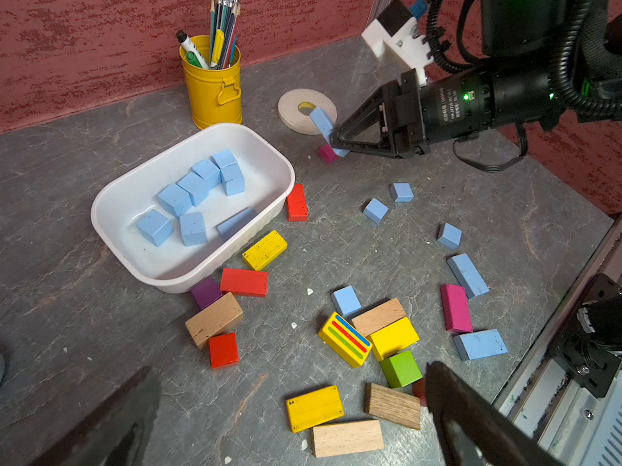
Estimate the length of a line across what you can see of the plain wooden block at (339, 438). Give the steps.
True size ≈ 7.5 cm
Edges: (313, 442), (381, 434)
Apparent size = sqrt((381 - 313)^2 + (442 - 434)^2) = 68 px
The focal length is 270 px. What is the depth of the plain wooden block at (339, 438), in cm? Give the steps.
Distance from the camera = focal length * true size / apparent size = 270 * 7.5 / 68 = 29.8 cm
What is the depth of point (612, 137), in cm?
52.1
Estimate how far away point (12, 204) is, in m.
0.375
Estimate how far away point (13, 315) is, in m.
0.309
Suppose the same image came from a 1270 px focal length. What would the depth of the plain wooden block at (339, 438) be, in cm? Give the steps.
Distance from the camera = focal length * true size / apparent size = 1270 * 7.5 / 68 = 140.1 cm
